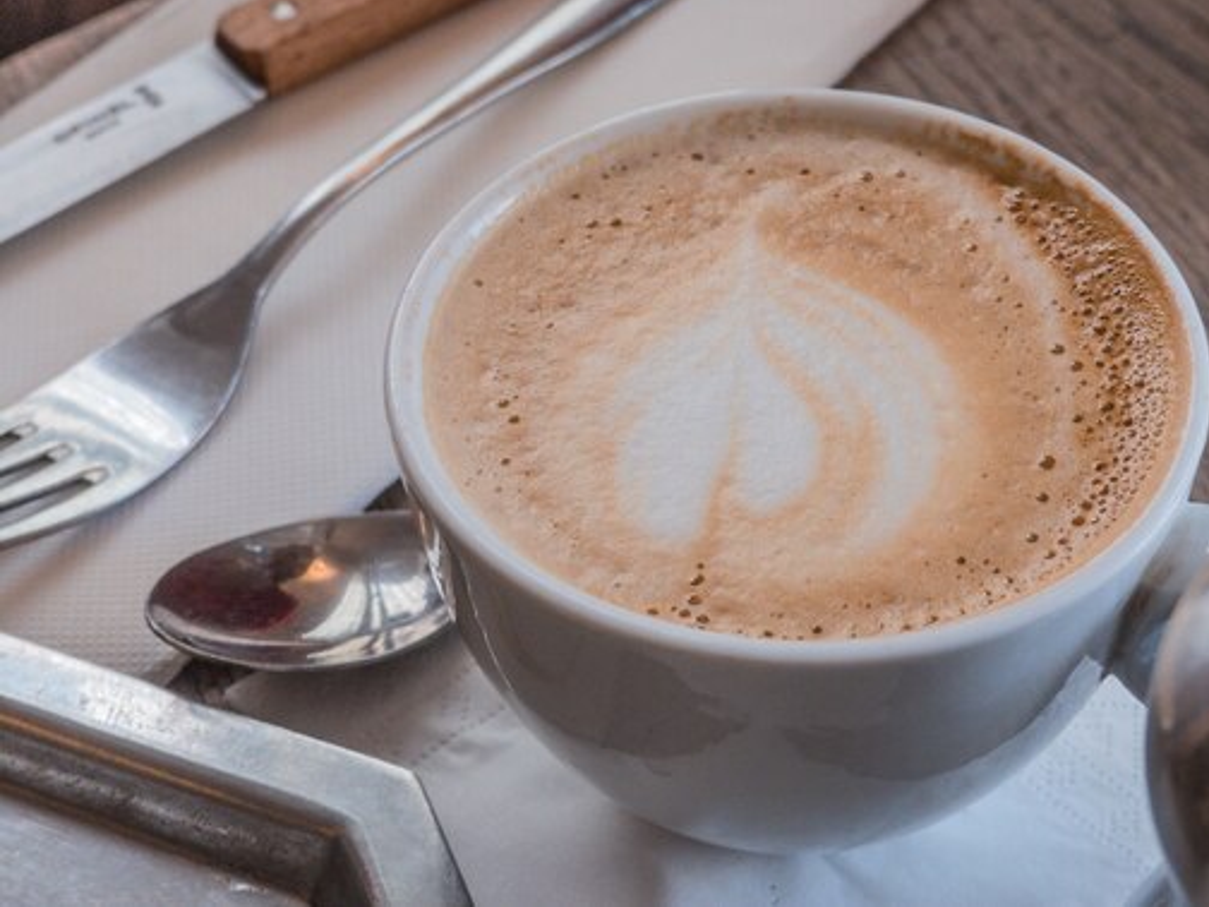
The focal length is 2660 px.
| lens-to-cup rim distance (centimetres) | 30.0 |
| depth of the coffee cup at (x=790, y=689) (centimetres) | 30.2 |
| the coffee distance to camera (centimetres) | 34.4 |
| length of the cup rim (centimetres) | 9.8 |
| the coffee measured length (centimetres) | 9.8 |
